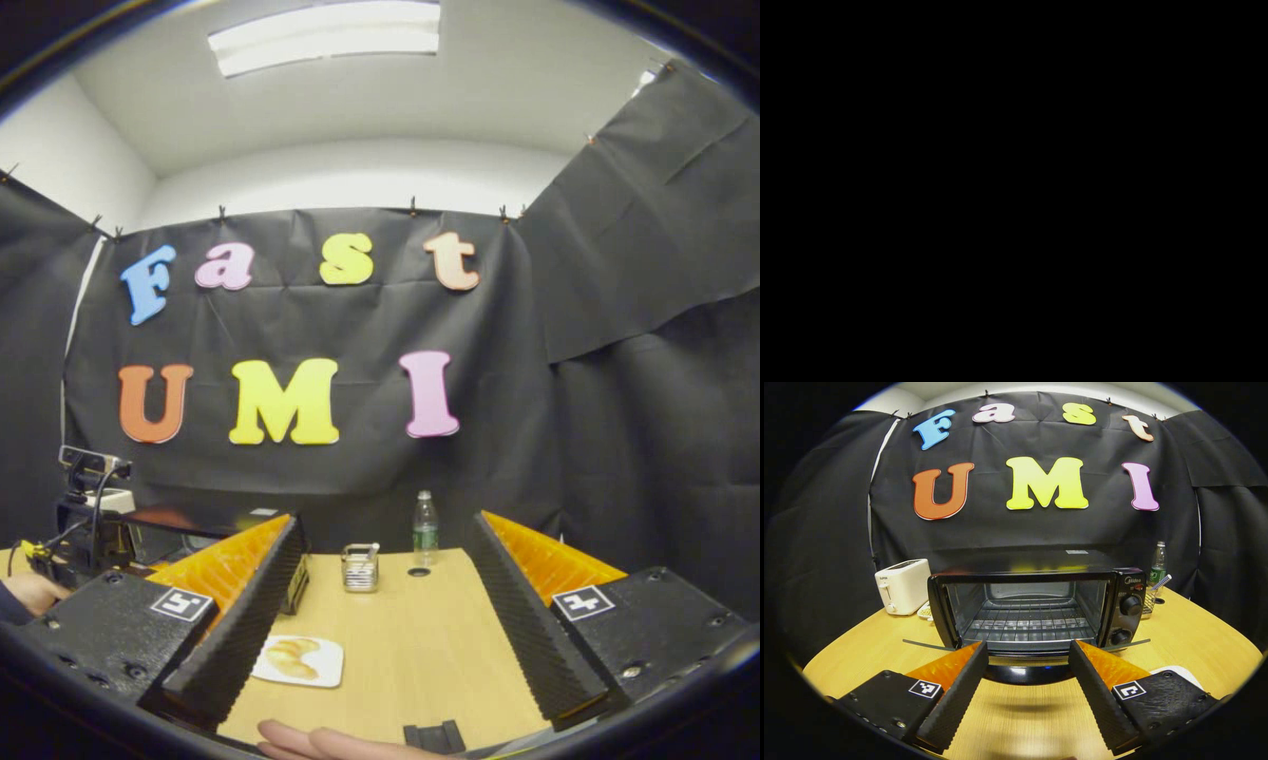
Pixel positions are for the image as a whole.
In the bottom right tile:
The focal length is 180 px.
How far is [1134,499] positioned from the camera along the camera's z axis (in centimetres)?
61.7

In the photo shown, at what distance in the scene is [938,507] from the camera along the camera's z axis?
0.685 metres

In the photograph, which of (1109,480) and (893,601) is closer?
(893,601)

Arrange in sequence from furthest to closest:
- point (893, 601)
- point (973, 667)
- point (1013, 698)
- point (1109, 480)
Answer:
1. point (1109, 480)
2. point (893, 601)
3. point (1013, 698)
4. point (973, 667)

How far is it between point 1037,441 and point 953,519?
0.562m

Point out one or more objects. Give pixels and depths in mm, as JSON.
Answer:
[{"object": "black electric oven", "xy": [1036, 605], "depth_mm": 436}]

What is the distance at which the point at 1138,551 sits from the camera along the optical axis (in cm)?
66.3

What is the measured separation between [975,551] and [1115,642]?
0.617m

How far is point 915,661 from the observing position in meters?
0.286

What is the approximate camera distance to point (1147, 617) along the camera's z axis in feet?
1.222

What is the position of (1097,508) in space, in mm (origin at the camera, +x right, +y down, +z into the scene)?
(338, -300, 648)

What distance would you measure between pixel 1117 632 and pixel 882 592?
62.1 cm

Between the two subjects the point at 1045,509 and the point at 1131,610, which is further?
the point at 1045,509

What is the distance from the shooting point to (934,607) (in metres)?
0.258

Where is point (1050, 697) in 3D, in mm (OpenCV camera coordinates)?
(46, 223, 205)

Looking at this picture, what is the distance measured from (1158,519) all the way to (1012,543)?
2.357 feet

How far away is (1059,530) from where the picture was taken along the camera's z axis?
67.7 centimetres

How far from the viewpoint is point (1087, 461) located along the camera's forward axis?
0.610 m
